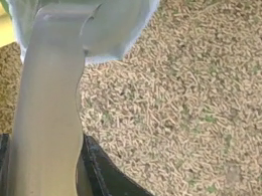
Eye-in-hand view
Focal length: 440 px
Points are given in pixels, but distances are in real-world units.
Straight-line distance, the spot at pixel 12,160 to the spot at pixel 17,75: 11.7 inches.
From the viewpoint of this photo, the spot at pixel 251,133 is 16.1 inches away.
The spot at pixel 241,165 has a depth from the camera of 16.4 inches.
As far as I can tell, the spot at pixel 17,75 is 16.2 inches from the camera.
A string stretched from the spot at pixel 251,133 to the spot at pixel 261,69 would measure 2.2 inches.
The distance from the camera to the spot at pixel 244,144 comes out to 16.2 inches.
